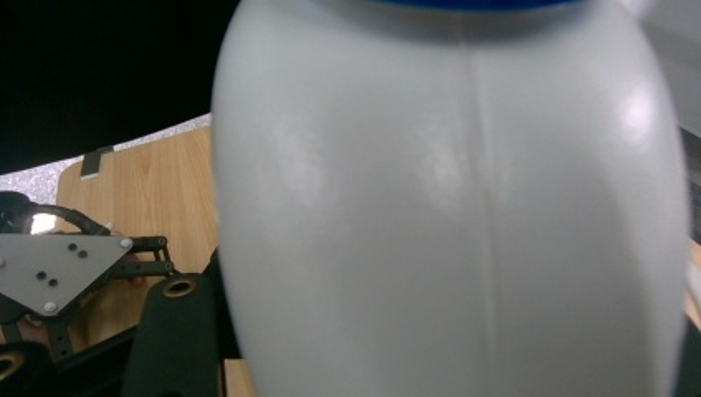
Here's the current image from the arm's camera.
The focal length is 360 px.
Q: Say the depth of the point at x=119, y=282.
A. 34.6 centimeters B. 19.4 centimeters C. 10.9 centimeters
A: A
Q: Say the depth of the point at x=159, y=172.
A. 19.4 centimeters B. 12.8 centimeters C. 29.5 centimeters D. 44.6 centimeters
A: D
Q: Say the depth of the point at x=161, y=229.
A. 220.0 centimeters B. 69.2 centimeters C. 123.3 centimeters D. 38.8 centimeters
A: D
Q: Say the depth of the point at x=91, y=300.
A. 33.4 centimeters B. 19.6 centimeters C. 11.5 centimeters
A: A
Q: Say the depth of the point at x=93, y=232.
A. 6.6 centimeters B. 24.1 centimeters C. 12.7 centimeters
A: B
